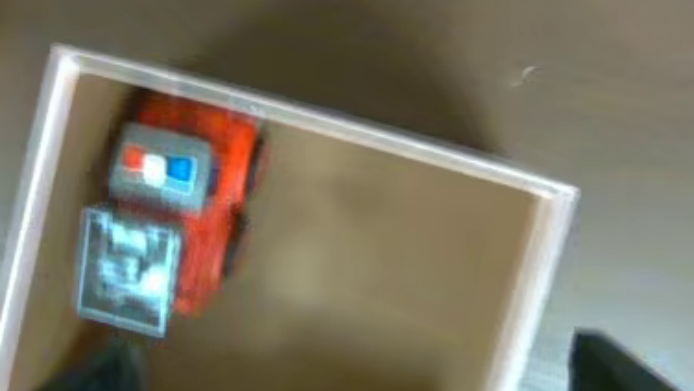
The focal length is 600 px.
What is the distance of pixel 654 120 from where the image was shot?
305mm

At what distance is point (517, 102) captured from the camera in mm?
307

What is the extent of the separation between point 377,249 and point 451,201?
4.6 centimetres

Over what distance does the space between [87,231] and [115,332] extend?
0.328ft

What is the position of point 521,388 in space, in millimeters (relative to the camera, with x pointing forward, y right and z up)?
(326, 92, -101)

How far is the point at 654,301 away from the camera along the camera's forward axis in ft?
1.04

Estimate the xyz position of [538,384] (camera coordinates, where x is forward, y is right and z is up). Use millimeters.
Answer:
(326, 101, -99)

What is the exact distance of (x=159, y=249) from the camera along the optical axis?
242mm

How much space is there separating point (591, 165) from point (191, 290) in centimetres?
20.7

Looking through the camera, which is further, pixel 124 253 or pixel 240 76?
pixel 240 76

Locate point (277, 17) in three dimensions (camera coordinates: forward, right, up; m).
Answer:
(0.308, -0.036, 0.094)

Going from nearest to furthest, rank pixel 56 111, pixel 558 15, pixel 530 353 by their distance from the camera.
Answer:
pixel 56 111 < pixel 558 15 < pixel 530 353

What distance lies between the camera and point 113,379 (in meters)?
0.08

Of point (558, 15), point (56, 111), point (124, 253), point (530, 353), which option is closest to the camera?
point (56, 111)

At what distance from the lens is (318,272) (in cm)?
32.3

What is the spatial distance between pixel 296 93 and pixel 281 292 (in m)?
0.11

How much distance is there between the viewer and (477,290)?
32.0 centimetres

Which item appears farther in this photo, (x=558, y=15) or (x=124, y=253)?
(x=558, y=15)

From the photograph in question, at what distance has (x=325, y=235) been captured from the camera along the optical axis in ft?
1.05

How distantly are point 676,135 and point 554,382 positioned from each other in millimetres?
143

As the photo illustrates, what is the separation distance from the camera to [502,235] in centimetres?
31.6

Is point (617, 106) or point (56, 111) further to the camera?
point (617, 106)

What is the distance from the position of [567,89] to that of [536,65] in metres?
0.02
